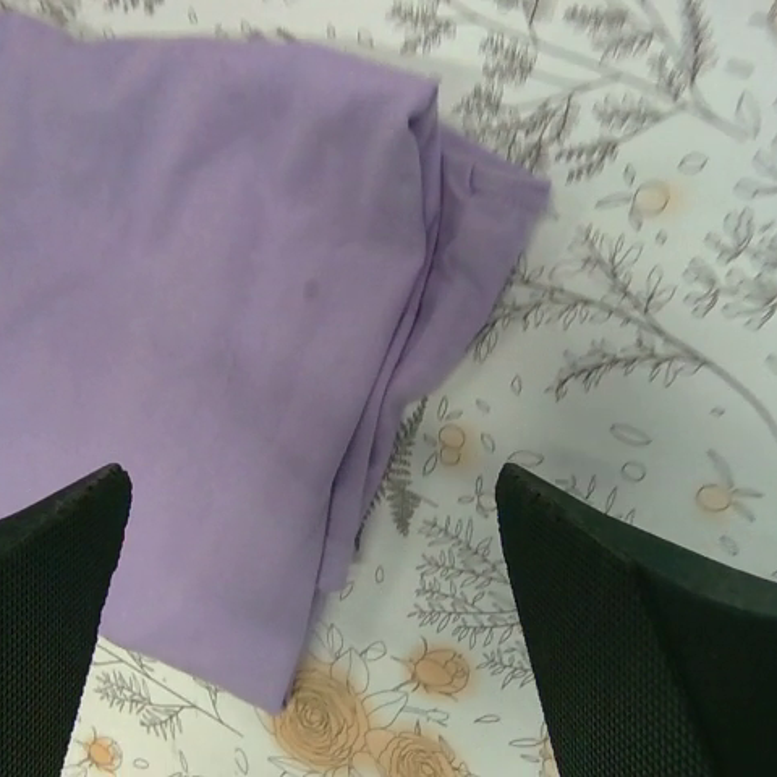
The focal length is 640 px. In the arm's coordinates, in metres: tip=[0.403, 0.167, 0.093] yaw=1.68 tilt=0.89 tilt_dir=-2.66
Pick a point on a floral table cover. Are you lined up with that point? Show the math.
Floral table cover: at (648, 368)
Where the gripper would land if lowered straight down: (403, 438)
Offset right in the picture ≈ 0.075 m
Offset up in the picture ≈ 0.025 m
Picture right, in the arm's axes = (cos(yaw), sin(yaw)) = (cos(1.68), sin(1.68)) = (-0.109, 0.994)
Picture up, in the arm's axes = (-sin(yaw), cos(yaw)) = (-0.994, -0.109)
Move = offset right × picture right + offset up × picture up = 0.075 × (-0.109, 0.994) + 0.025 × (-0.994, -0.109) = (-0.033, 0.072) m
New position = tip + move = (0.403, 0.167) + (-0.033, 0.072) = (0.370, 0.239) m
Distance to move = √((-0.033)² + 0.072²) = 0.079 m
Lined up (within 0.02 m)? 0.079 ≥ 0.02, so no
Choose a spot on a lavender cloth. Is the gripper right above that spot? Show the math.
Lavender cloth: at (191, 263)
Where the gripper would land if lowered straight down: (403, 438)
Offset right in the picture ≈ -0.076 m
Offset up in the picture ≈ 0.062 m
Picture right, in the arm's axes = (cos(yaw), sin(yaw)) = (cos(1.68), sin(1.68)) = (-0.109, 0.994)
Picture up, in the arm's axes = (-sin(yaw), cos(yaw)) = (-0.994, -0.109)
Move = offset right × picture right + offset up × picture up = -0.076 × (-0.109, 0.994) + 0.062 × (-0.994, -0.109) = (-0.053, -0.082) m
New position = tip + move = (0.403, 0.167) + (-0.053, -0.082) = (0.350, 0.085) m
Distance to move = √((-0.053)² + (-0.082)²) = 0.098 m
Lined up (within 0.02 m)? 0.098 ≥ 0.02, so no
